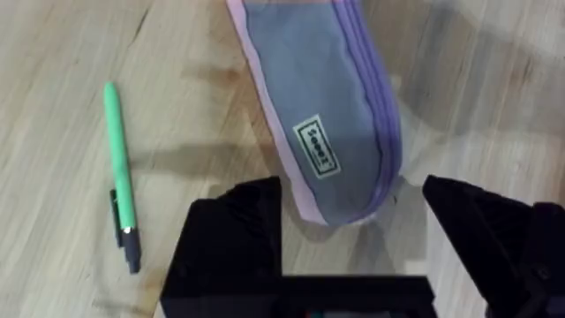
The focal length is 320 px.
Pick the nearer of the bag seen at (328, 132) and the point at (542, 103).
The bag seen at (328, 132)
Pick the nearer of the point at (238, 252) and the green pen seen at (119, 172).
The point at (238, 252)
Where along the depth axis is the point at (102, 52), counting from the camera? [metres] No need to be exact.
About 0.26m
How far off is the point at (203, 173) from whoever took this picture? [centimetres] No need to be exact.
About 26cm
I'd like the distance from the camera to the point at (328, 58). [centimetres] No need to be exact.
About 19cm
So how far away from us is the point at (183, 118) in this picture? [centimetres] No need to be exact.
About 26cm
